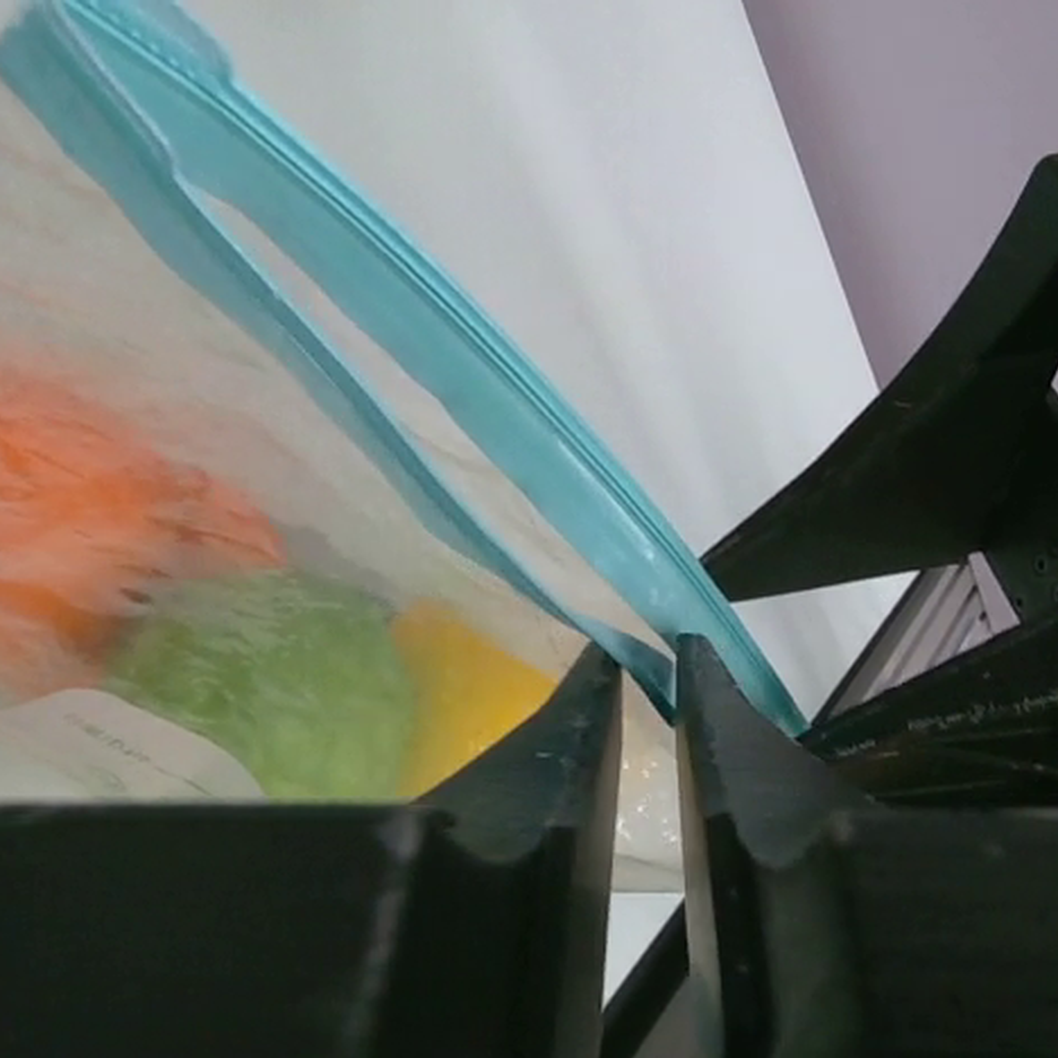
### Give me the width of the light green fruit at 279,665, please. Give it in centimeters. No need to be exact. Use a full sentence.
Side to side, the width of the light green fruit at 279,665 is about 5 centimeters.

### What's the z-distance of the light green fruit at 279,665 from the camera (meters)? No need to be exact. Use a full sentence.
The camera is separated from the light green fruit at 279,665 by 0.23 meters.

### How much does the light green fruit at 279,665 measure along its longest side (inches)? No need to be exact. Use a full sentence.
In the real world, the longest dimension of the light green fruit at 279,665 is about 3 inches.

